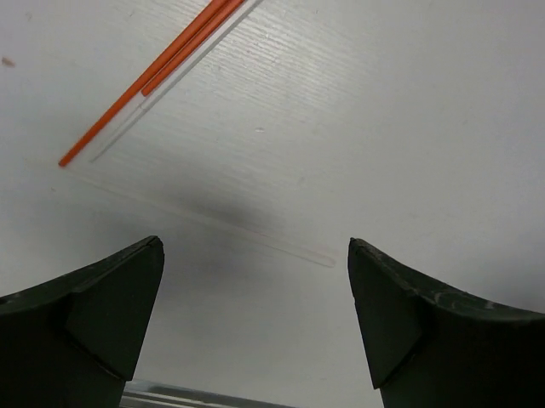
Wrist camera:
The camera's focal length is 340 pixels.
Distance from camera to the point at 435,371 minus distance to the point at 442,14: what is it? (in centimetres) -16.1 centimetres
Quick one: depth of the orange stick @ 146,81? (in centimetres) 21.1 centimetres
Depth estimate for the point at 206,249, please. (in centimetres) 25.3 centimetres
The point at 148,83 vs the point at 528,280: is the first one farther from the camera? No
